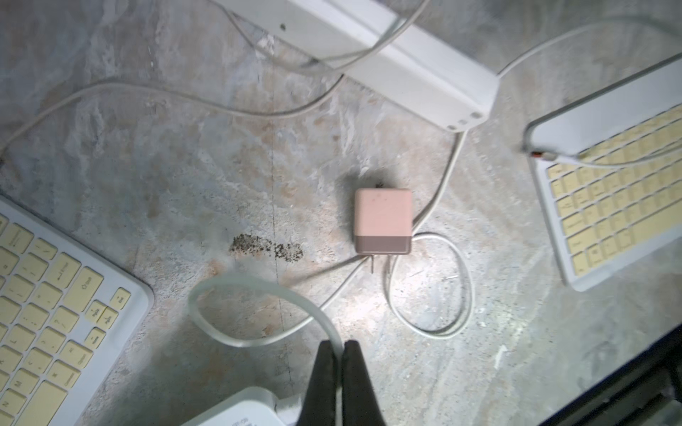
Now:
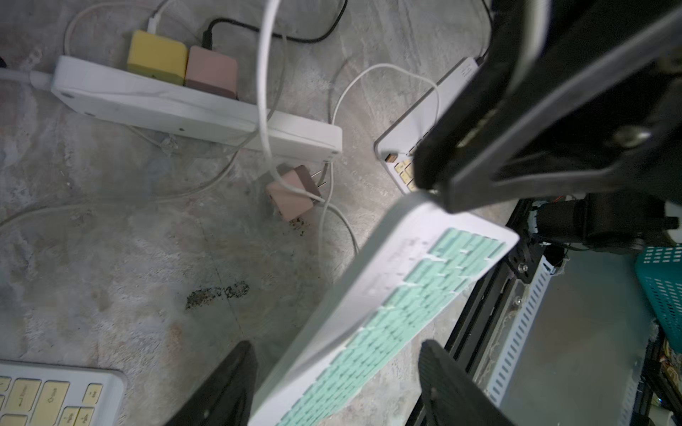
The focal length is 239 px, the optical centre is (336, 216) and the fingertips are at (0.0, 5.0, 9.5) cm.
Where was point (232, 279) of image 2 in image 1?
[287, 238]
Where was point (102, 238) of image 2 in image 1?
[169, 137]
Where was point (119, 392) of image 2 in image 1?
[143, 308]
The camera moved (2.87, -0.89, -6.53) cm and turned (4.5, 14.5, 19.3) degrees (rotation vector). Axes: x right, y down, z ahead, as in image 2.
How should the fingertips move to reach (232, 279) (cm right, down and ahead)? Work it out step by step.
In image 1: (287, 238)
Lens distortion: small
With the camera's turn undone = (287, 238) rotated by (-4.5, -14.5, -19.3) degrees = (234, 287)
Disparity in y = 287 - 279 = 8 px, too small to triangulate
Depth by eye ≈ 24.0 cm
Right of the camera ≈ -10.4 cm
Down from the camera ≈ 5.9 cm
Offset = (right, down, depth) - fingertips = (-10.4, 5.9, 24.0) - (0.0, 5.0, 9.5) = (-10.4, 0.9, 14.5) cm
Between the fingers? no
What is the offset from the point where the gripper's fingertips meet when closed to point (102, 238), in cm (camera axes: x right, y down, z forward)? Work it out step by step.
In image 1: (169, 137)
Lens distortion: small
With the camera's turn undone = (169, 137) rotated by (-4.5, -14.5, -19.3) degrees = (41, 225)
Disparity in x = 41 - 102 = -61 px
Pixels from centre = 41 - 336 = -295 px
Depth = (focal length * move right - pixels from centre * move ahead) / disparity = (239 * 2.87 - (-295) * (-6.53)) / (-61) = (685.93 - 1926.35) / (-61) = -1240.42 / (-61) = 20.3 cm
Right of the camera ≈ -19.9 cm
Down from the camera ≈ 1.7 cm
Offset = (right, down, depth) - fingertips = (-19.9, 1.7, 20.3) - (0.0, 5.0, 9.5) = (-19.9, -3.3, 10.8) cm
Between the fingers? no
